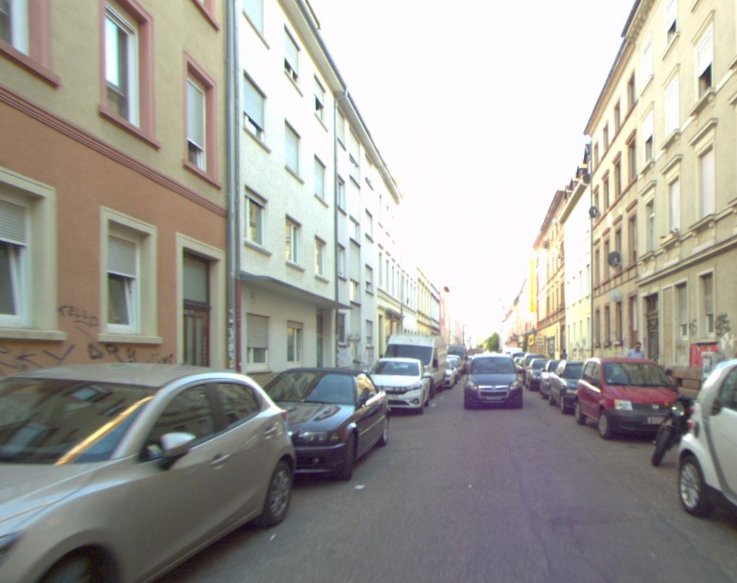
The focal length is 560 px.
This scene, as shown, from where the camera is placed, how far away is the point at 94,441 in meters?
4.77

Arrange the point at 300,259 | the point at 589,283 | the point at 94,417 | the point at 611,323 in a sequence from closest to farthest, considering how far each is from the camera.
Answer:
the point at 94,417 < the point at 300,259 < the point at 611,323 < the point at 589,283

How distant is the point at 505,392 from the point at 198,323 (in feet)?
27.3

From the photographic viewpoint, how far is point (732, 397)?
4.23 metres

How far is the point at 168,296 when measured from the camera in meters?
11.0

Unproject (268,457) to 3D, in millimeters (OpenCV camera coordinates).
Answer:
(-831, 1478, 5118)

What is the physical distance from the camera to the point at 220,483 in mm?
4301

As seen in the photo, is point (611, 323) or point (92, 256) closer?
point (92, 256)

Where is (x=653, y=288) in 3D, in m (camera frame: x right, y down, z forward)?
(10.55, -0.18, 19.23)

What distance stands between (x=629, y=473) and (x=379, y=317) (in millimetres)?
22905

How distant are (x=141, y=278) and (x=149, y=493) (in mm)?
7341

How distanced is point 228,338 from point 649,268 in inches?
608

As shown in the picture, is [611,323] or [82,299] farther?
[611,323]

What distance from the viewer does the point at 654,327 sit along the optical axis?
19526 millimetres

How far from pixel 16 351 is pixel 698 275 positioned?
1546cm

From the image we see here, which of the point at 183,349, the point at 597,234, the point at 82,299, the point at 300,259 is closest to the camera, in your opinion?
the point at 82,299

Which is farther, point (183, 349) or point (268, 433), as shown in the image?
point (183, 349)

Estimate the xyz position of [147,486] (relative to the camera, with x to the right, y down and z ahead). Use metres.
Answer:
(-1.24, 1.15, 3.49)

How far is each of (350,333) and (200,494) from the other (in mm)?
19618

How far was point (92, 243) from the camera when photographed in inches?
363

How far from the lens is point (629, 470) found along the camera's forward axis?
717 centimetres

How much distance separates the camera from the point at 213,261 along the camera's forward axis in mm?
12665

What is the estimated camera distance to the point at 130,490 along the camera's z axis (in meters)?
3.61
